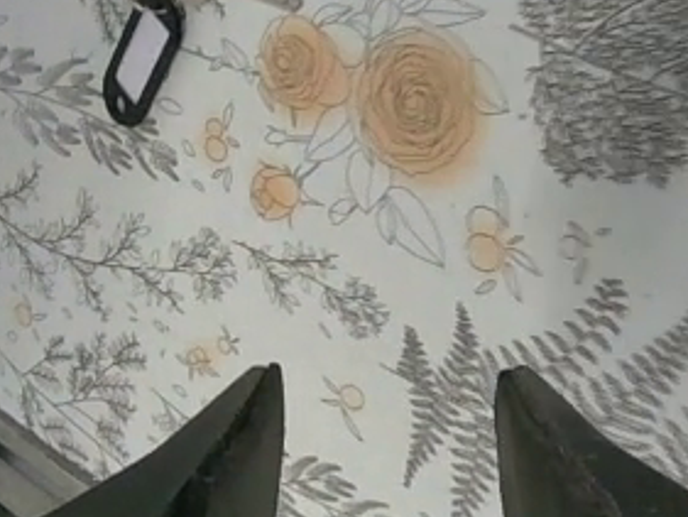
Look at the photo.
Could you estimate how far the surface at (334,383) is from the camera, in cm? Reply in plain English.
The distance between the lens and the surface at (334,383) is 29.2cm.

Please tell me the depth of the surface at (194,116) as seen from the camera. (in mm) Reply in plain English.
From the viewpoint of this photo, the surface at (194,116) is 305mm away.

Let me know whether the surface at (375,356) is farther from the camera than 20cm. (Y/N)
Y.

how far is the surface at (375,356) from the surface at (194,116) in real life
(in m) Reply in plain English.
From the surface at (194,116) to the surface at (375,356) it is 0.096m.

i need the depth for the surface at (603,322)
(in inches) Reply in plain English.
Measured from the camera, the surface at (603,322) is 9.2in away.

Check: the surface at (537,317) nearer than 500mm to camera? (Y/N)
Y.

